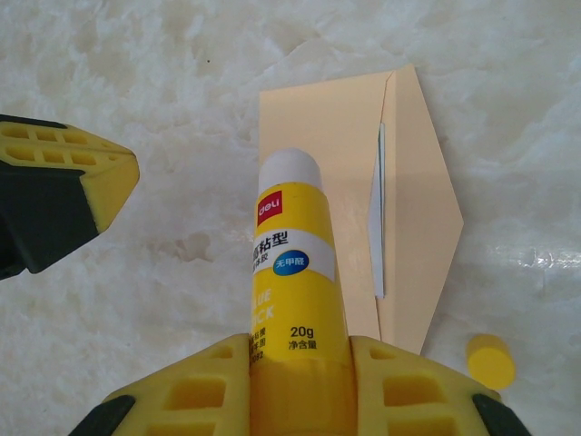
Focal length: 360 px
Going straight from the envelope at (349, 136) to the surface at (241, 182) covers 9.9 centimetres.
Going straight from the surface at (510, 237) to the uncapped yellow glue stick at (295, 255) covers 18.8 centimetres.
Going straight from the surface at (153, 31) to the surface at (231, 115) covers 13.5 centimetres.
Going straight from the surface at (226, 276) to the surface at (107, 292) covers 15.0 centimetres.
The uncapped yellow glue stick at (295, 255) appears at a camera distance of 9.2 centimetres.
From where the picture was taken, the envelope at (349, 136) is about 26.5 centimetres away.
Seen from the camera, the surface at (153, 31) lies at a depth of 35.2 centimetres.
